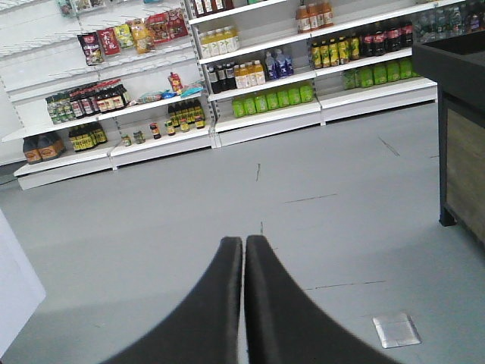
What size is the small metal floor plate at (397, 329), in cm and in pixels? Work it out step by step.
Actual size ≈ 11.3 cm
Opposite edges: (378, 332), (414, 327)
Size in pixels = √((414 − 378)² + (332 − 327)²) = 36 px
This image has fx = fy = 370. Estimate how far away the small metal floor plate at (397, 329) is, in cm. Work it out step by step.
Depth = focal length × actual size / size in pixels = 370 × 11.3 / 36 = 116.1 cm
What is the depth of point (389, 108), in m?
3.015
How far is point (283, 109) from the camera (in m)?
3.196
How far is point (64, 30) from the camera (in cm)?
324.8
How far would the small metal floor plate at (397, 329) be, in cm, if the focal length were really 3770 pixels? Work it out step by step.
Depth = focal length × actual size / size in pixels = 3770 × 11.3 / 36 = 1183.4 cm
